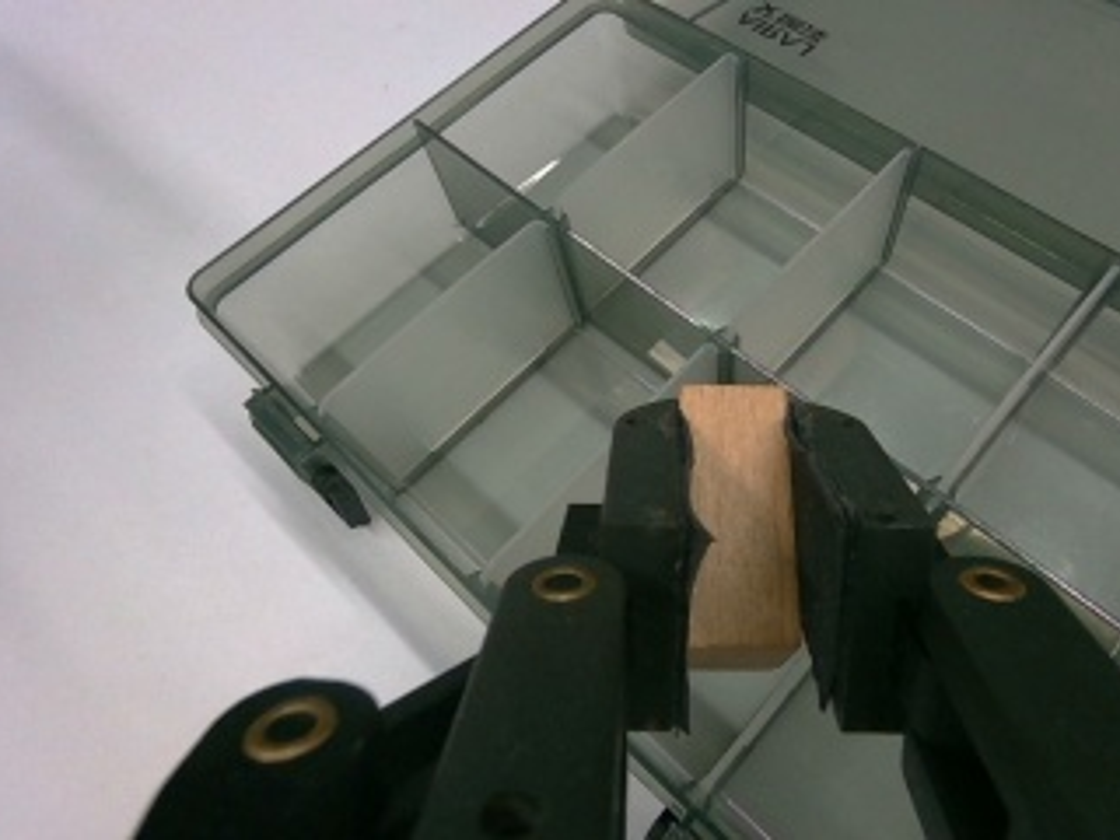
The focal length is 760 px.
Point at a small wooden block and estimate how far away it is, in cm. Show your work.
Location: (740, 561)
Edges: (736, 388), (748, 671)
Span in the image = sqrt((748 - 736)^2 + (671 - 388)^2) = 283 px
Real span ≈ 3.4 cm
Depth = focal length * real span / span in the image = 760 * 3.4 / 283 = 9.1 cm
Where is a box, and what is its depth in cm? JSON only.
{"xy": [274, 330], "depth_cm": 18.0}
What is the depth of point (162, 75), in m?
0.256
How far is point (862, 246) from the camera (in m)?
0.176
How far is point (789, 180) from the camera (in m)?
0.212
